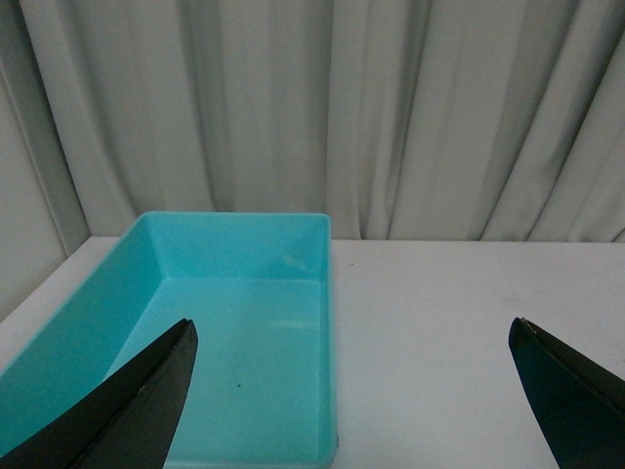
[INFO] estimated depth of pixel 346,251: 0.60 m
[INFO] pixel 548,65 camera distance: 0.46 m
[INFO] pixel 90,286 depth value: 0.38 m
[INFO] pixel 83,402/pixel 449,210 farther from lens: pixel 449,210
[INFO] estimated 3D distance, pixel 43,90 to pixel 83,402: 0.55 m
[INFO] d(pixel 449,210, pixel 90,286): 0.46 m
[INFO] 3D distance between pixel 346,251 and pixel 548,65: 0.35 m
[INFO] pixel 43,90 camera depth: 0.48 m
